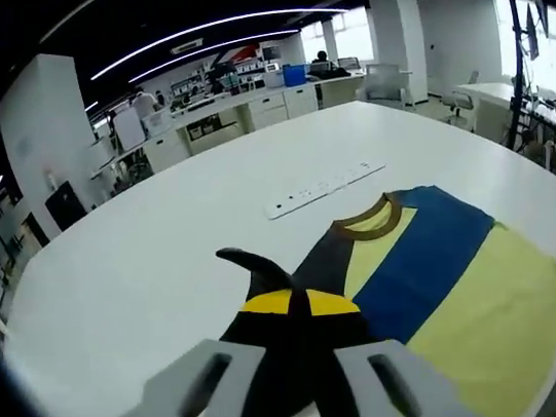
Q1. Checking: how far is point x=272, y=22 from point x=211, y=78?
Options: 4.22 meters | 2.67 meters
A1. 2.67 meters

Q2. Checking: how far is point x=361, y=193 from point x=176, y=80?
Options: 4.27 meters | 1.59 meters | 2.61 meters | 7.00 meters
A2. 7.00 meters

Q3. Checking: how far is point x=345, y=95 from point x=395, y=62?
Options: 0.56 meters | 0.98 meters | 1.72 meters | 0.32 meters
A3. 1.72 meters

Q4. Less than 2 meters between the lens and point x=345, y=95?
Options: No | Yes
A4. No

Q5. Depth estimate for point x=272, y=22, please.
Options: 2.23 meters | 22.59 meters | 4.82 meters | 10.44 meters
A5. 4.82 meters

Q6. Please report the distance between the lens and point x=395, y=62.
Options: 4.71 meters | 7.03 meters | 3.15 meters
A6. 3.15 meters

